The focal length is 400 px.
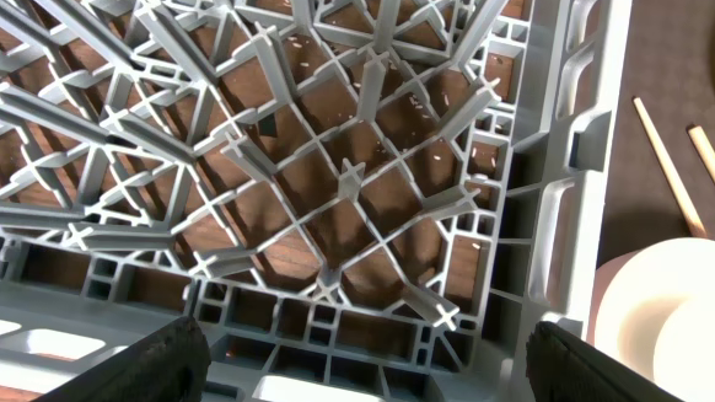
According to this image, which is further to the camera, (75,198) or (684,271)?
(75,198)

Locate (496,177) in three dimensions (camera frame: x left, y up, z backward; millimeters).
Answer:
(-92, 15, -261)

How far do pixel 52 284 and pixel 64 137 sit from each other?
3.71 inches

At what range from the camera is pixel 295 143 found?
0.265 m

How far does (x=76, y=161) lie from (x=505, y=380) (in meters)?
0.288

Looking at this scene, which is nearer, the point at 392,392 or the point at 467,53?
the point at 392,392

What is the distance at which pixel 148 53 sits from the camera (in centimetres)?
25.9

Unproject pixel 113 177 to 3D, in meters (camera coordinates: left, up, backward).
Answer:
(0.156, 0.015, -0.257)

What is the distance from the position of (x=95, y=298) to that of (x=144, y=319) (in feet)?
0.137

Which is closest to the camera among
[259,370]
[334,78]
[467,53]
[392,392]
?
[259,370]

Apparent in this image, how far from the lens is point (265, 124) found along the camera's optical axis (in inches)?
10.46

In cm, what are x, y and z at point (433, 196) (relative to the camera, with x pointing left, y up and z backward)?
(-4.7, 0.3, -24.9)

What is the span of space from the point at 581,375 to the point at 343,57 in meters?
0.230

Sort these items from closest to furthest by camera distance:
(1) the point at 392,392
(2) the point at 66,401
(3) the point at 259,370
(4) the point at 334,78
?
(2) the point at 66,401 → (3) the point at 259,370 → (1) the point at 392,392 → (4) the point at 334,78

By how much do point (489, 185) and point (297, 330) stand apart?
0.503 feet

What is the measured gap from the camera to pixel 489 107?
25.8cm

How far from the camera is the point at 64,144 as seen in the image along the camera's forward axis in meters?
0.261

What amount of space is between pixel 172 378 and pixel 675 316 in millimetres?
217

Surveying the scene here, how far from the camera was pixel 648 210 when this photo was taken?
269mm

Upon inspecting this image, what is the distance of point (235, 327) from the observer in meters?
0.248

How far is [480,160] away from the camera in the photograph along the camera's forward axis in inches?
10.53

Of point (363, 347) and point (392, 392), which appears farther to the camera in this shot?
point (363, 347)

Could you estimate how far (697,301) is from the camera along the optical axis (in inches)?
7.32
